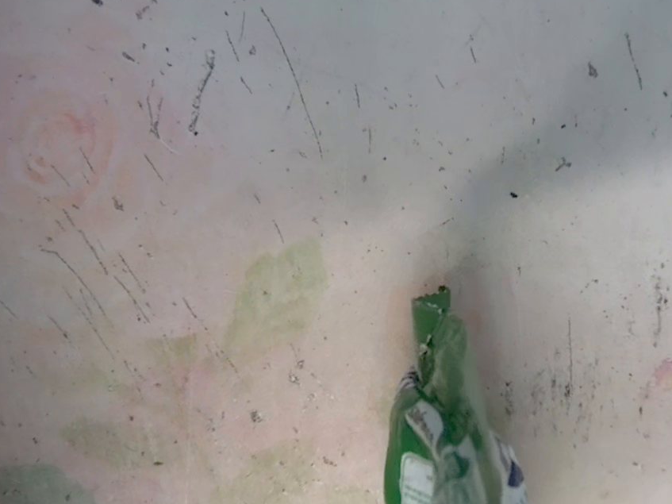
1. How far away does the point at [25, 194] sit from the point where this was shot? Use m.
0.226
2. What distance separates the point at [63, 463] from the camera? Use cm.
22.4
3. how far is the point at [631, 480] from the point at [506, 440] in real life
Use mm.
51
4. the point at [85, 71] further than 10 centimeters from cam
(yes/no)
yes
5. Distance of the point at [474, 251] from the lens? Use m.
0.192
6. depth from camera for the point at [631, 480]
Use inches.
7.1
